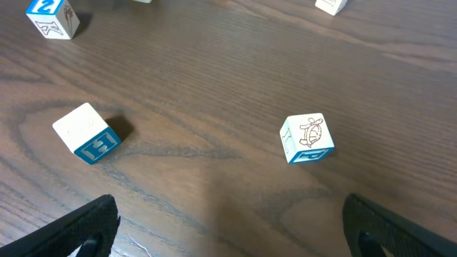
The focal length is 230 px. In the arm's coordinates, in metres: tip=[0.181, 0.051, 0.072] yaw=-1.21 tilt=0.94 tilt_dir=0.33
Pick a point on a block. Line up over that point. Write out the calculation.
Block: pixel (91, 139)
Spot straight below the gripper: (221, 232)
Offset right in the image ≈ -0.097 m
Offset up in the image ≈ 0.058 m
Image right, in the arm's axes = (cos(yaw), sin(yaw)) = (cos(-1.21), sin(-1.21)) = (0.353, -0.936)
Image up, in the arm's axes = (-sin(yaw), cos(yaw)) = (0.936, 0.353)
Move = offset right × image right + offset up × image up = -0.097 × (0.353, -0.936) + 0.058 × (0.936, 0.353) = (0.020, 0.111) m
Goal = tip + move = (0.181, 0.051) + (0.020, 0.111) = (0.201, 0.162) m
Distance to move = √(0.020² + 0.111²) = 0.113 m
Lined up already (within 0.02 m)? 0.113 ≥ 0.02, so no
